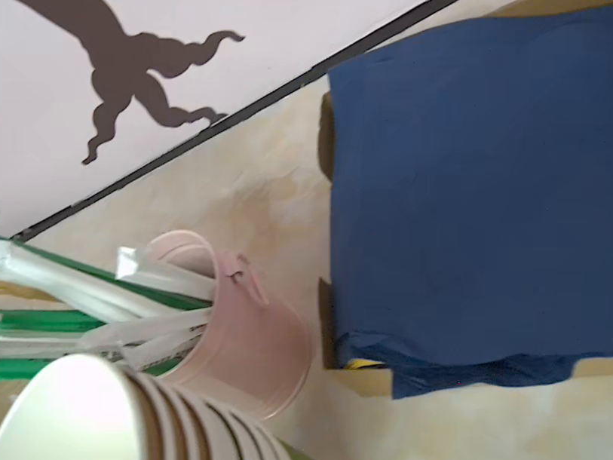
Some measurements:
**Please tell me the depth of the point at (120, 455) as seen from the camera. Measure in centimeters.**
17.6

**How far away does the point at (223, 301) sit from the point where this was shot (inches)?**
11.3

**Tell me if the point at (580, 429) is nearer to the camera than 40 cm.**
Yes

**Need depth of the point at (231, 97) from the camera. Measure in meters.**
0.576

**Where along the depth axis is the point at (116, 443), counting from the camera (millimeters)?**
178

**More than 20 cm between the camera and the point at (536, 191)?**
Yes

